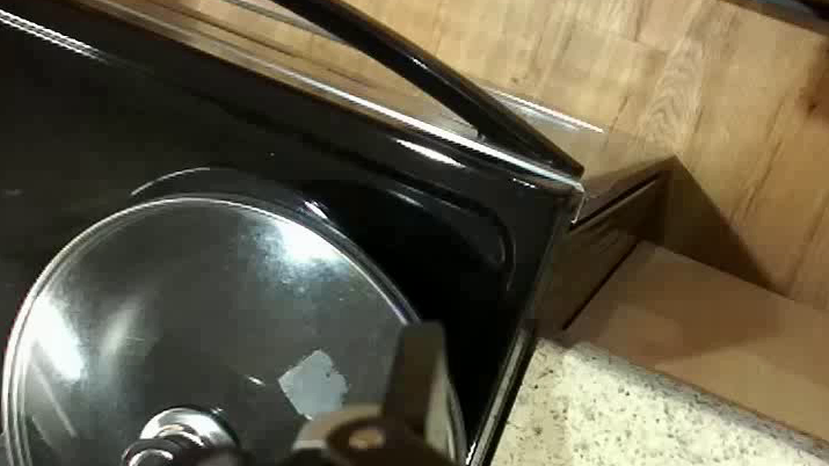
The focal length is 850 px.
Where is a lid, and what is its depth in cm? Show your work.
Position in the image: (209, 322)
Endpoints: (12, 463), (345, 240)
Apparent size = √((345 − 12)² + (463 − 240)²) = 401 px
Real size ≈ 22.3 cm
Distance from the camera = focal length × real size / apparent size = 850 × 22.3 / 401 = 47.3 cm
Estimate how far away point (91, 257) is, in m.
0.45
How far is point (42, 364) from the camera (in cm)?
45.8
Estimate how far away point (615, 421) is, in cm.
54.2
